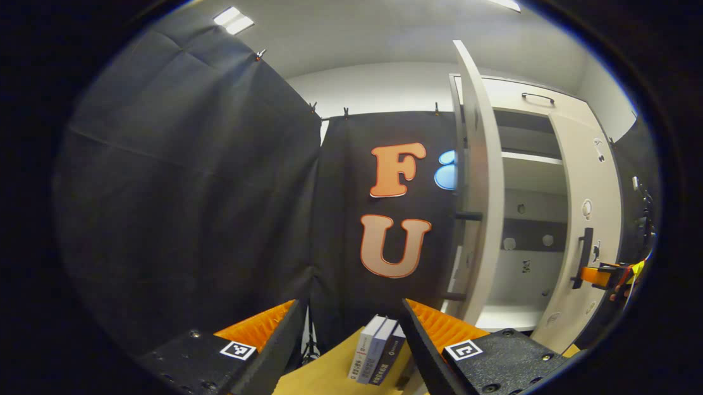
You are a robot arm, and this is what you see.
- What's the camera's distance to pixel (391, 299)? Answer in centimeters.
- approx. 79.1 cm
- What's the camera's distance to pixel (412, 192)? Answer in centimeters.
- approx. 85.2 cm
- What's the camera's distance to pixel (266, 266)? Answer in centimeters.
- approx. 64.0 cm
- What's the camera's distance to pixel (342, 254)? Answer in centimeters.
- approx. 92.3 cm
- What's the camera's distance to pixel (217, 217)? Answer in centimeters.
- approx. 47.5 cm
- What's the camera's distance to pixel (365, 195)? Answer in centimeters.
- approx. 93.8 cm
